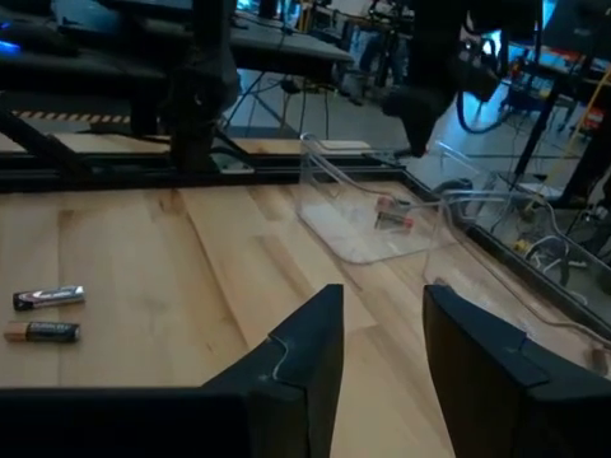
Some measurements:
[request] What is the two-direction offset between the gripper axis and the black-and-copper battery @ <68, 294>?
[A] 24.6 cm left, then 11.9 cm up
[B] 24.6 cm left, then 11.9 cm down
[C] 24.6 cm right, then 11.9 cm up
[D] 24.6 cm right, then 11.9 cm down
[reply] B
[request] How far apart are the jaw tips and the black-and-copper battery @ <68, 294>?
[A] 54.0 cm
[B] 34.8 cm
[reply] B
